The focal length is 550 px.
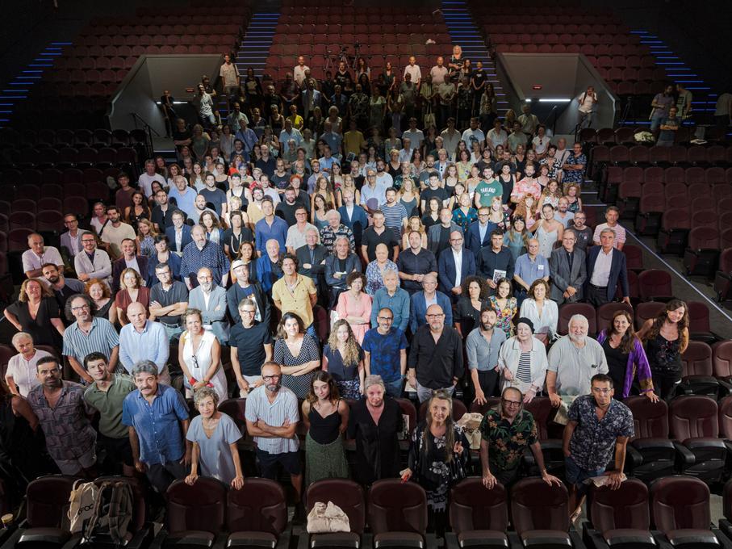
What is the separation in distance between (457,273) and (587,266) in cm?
144

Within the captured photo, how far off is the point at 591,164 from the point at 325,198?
19.1 feet

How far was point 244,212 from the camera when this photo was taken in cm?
726

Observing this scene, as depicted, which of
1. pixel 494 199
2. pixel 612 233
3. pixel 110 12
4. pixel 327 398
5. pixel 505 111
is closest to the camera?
pixel 327 398

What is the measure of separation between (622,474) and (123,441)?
3.47 metres

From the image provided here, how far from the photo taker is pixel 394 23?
15093 mm

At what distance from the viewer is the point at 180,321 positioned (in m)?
5.32

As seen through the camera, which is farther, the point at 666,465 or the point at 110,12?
the point at 110,12

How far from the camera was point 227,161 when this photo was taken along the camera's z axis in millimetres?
9067

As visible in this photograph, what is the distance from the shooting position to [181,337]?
4.48 metres

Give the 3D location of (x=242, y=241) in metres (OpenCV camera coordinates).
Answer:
(-1.32, -0.35, 5.87)

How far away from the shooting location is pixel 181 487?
364 centimetres

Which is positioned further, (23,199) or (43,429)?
(23,199)

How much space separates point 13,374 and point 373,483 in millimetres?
2971

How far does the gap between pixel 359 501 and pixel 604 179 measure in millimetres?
7932

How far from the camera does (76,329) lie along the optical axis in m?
4.54

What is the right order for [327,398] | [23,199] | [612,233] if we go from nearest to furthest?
[327,398] < [612,233] < [23,199]

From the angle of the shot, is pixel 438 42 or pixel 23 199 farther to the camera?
pixel 438 42

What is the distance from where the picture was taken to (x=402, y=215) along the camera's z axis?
679cm

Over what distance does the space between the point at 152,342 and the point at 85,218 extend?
498 centimetres

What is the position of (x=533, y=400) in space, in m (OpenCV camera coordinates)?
(1.33, 0.99, 4.36)

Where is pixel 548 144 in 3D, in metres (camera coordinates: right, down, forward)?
(3.07, -2.18, 9.28)

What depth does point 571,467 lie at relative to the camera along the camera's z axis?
12.7 feet
